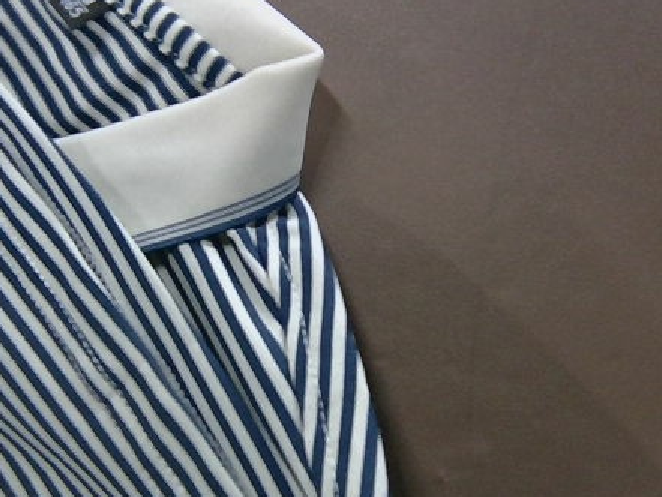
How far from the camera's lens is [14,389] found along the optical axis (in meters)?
0.196

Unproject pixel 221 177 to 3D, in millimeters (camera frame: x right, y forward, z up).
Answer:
(-31, 198, 20)

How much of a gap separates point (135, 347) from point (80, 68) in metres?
0.088

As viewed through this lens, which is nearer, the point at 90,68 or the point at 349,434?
the point at 349,434

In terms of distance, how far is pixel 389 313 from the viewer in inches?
7.82

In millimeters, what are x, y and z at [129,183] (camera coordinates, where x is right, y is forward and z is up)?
(-59, 201, 19)

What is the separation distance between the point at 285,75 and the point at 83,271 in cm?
8.1

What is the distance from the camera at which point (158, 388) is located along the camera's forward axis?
18.9 cm

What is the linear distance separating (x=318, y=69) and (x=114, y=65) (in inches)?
2.46

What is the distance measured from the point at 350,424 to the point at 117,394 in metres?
0.065

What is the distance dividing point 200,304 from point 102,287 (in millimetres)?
29

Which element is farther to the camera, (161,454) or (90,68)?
(90,68)

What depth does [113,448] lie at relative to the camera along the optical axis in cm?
18.9

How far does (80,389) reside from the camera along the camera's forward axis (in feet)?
0.627

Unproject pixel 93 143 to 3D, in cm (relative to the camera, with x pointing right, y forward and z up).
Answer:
(-6.9, 20.2, 3.1)

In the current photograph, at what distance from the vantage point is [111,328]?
193 millimetres

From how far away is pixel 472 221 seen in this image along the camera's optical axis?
198 millimetres

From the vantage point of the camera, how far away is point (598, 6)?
0.651ft

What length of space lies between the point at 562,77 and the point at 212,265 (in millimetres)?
111

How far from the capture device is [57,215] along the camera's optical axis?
0.205 metres
